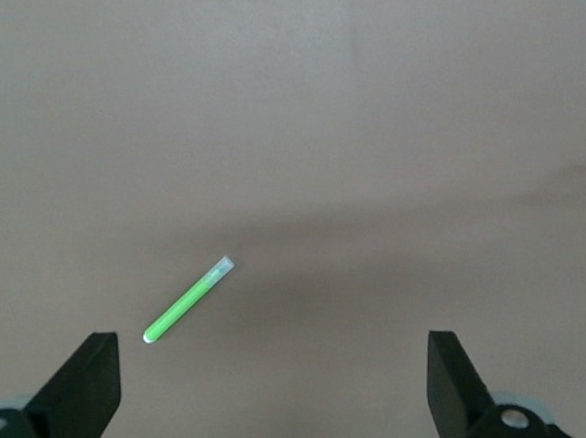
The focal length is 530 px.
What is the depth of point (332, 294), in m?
0.595
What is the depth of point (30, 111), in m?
0.567
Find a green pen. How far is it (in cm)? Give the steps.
Position in the image: (196, 292)
Endpoints: (145, 341), (230, 259)
Apparent span = √((230 - 145)² + (341 - 259)²) = 118 px
True span ≈ 13.7 cm
Distance = focal length · true span / apparent span = 530 · 13.7 / 118 = 61.5 cm
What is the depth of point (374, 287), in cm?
59.4
